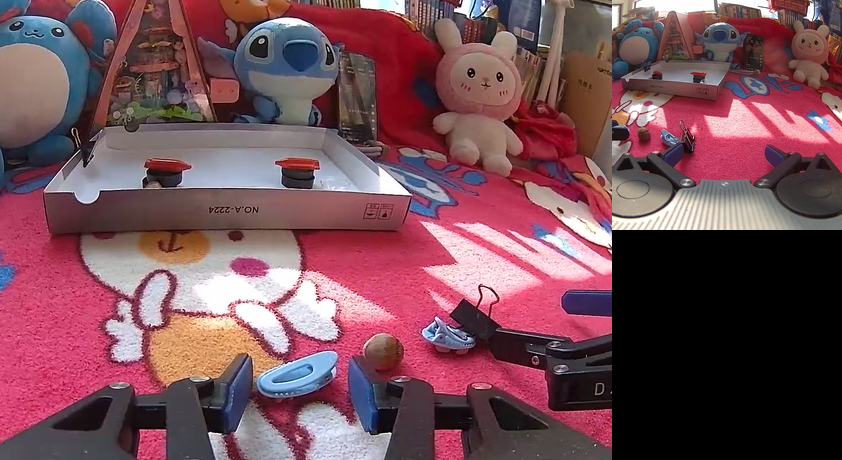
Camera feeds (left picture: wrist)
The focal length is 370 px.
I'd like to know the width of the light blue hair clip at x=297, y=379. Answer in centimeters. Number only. 1.7
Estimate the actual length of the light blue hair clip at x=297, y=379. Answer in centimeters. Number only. 3.7
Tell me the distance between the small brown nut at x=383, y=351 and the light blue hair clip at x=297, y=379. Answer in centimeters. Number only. 4.9
